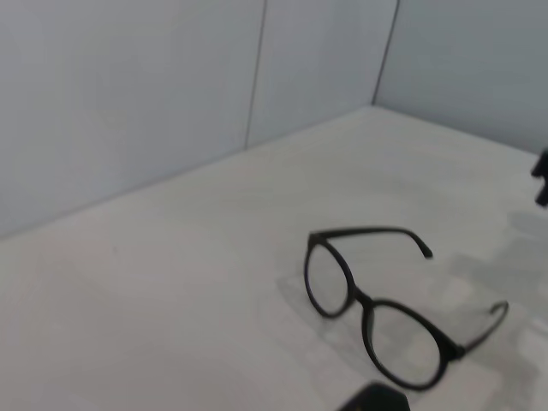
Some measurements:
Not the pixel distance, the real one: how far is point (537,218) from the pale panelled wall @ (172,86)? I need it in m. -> Roughly 0.432m in a straight line.
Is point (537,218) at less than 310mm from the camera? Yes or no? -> No
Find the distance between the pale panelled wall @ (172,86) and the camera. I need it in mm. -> The depth is 493mm.
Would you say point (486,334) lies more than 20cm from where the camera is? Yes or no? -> Yes
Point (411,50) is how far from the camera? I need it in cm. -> About 86.7cm.
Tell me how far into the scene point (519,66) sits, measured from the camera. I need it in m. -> The camera is 0.800m from point (519,66).
